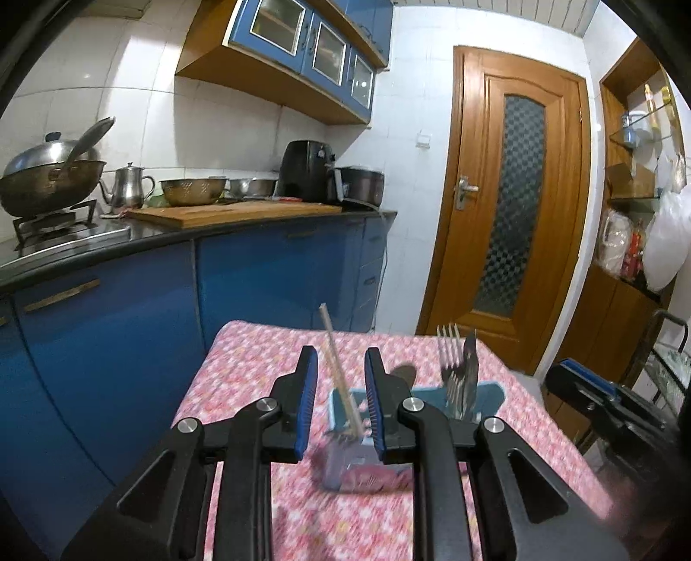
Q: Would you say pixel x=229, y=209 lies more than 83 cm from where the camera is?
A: no
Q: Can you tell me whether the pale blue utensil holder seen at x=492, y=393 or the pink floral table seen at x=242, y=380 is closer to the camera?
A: pale blue utensil holder
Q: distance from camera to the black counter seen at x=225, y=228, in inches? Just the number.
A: 19.9
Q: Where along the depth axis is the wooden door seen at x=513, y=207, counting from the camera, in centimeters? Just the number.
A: 117.2
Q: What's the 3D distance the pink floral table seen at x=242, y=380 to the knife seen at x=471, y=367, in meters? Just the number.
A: 0.311
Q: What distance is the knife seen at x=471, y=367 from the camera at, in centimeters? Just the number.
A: 23.6
